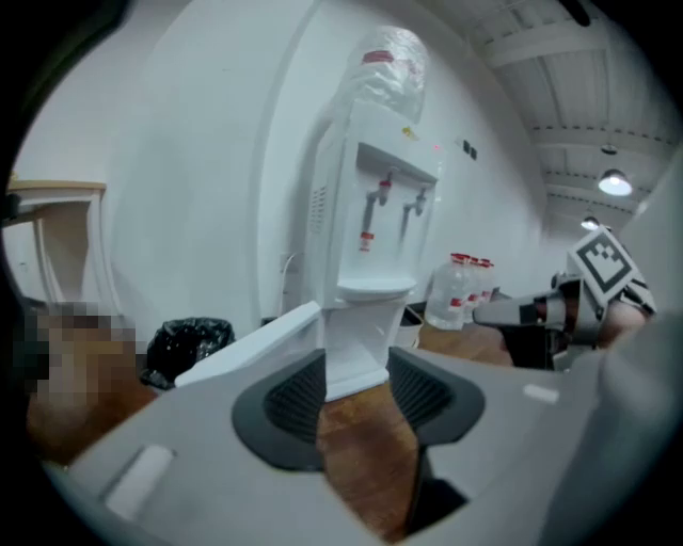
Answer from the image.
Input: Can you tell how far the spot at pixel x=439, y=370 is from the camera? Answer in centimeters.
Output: 6.8 cm.
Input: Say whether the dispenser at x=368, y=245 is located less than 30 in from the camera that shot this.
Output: yes
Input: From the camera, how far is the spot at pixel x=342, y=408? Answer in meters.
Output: Its depth is about 0.444 m.
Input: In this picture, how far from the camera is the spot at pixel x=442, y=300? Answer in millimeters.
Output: 967 mm.
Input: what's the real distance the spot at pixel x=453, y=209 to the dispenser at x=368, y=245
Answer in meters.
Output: The distance is about 1.051 m.
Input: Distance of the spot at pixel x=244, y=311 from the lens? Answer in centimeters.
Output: 44.6 cm, roughly.
